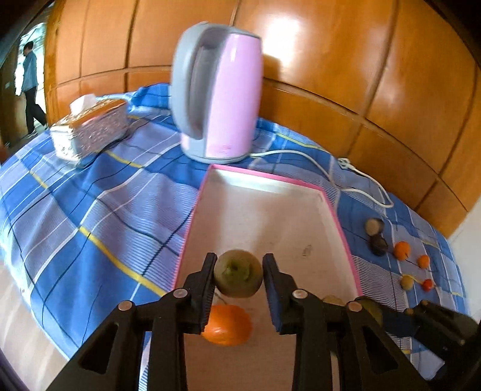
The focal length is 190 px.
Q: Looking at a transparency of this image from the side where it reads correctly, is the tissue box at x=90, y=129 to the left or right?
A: left
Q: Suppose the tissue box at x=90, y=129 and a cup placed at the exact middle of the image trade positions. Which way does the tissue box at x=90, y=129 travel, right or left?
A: right
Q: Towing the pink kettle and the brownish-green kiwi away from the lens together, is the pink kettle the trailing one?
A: no
